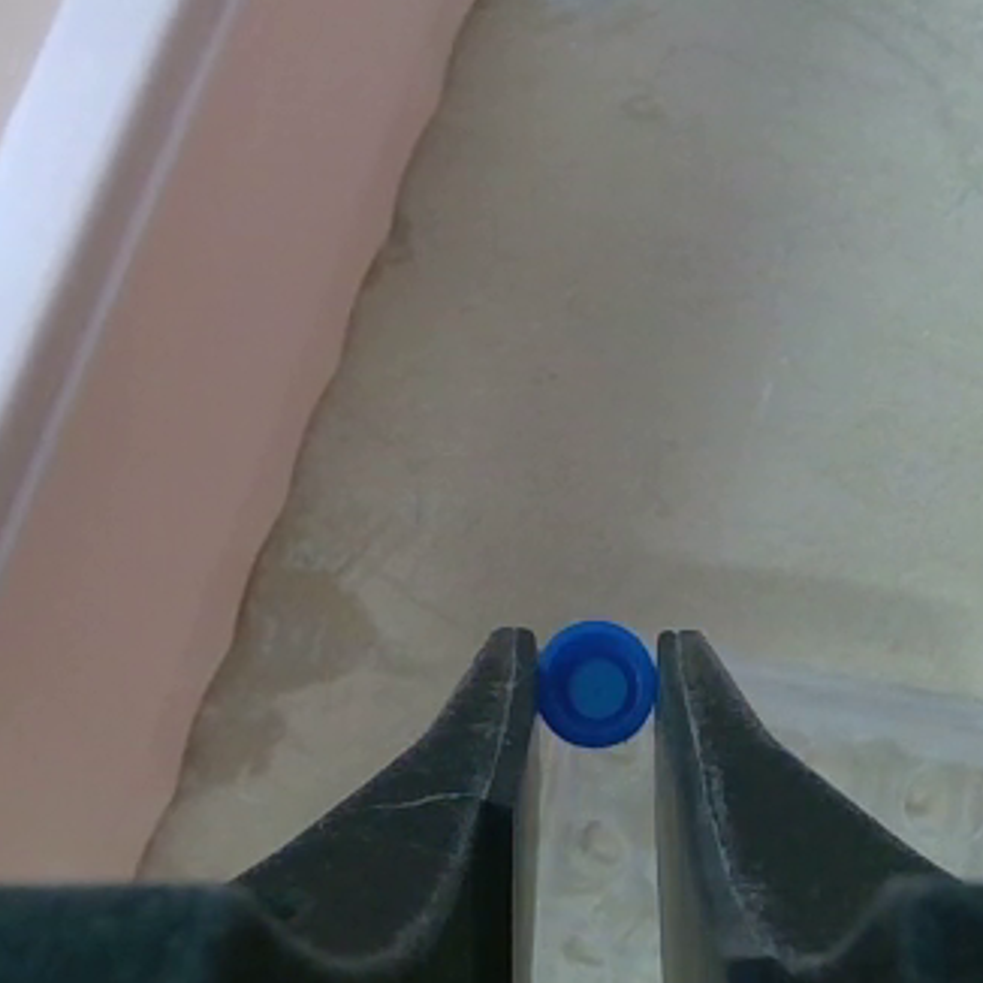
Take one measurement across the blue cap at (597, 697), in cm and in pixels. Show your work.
Actual size ≈ 1.2 cm
Endpoints: (597, 622), (597, 746)
Size in pixels = 746 - 622 = 124 px
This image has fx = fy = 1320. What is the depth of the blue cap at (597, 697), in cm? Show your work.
Depth = focal length · actual size / size in pixels = 1320 · 1.2 / 124 = 12.8 cm
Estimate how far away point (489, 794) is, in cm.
9.6
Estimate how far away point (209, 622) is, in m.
0.24
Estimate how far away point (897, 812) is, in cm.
24.7
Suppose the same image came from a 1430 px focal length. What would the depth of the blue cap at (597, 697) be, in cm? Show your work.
Depth = focal length · actual size / size in pixels = 1430 · 1.2 / 124 = 13.8 cm
